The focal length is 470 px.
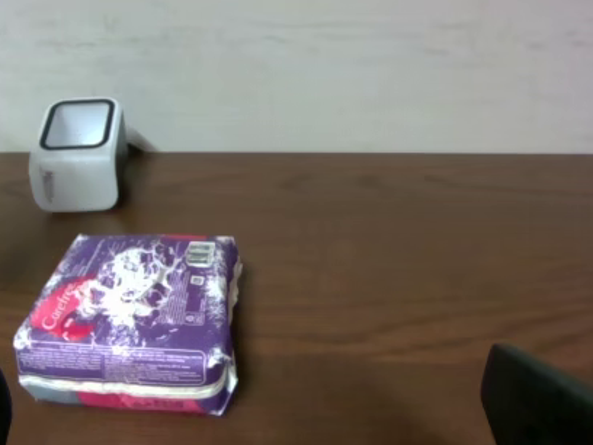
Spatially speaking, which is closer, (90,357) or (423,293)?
(90,357)

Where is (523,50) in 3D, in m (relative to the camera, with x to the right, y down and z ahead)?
(0.247, -0.189, 0.553)

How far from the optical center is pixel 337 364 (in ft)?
1.03

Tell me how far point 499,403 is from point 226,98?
51.8 centimetres

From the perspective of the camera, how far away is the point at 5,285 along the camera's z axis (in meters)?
0.36

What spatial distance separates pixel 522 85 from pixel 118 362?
0.54 m

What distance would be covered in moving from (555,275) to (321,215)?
20.1cm

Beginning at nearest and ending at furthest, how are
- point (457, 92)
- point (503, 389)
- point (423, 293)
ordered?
point (503, 389)
point (423, 293)
point (457, 92)

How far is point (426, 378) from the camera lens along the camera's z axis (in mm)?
308

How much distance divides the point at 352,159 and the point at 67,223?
33.9cm

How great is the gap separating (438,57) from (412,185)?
148 millimetres

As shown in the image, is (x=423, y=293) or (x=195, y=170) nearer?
(x=423, y=293)

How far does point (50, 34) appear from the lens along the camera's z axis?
51.5 cm

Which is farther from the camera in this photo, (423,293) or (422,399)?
(423,293)

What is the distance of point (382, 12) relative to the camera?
0.52 meters

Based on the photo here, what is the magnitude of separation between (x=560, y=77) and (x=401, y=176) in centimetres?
20.9

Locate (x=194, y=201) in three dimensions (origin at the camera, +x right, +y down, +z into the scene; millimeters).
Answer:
(-109, -22, 492)

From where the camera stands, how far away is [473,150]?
2.015 feet

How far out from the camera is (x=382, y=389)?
11.79 inches

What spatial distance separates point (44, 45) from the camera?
521mm

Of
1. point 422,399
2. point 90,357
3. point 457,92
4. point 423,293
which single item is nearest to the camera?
point 90,357

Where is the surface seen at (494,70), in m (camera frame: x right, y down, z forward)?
(0.220, -0.171, 0.563)

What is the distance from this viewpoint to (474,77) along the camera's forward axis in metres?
0.57
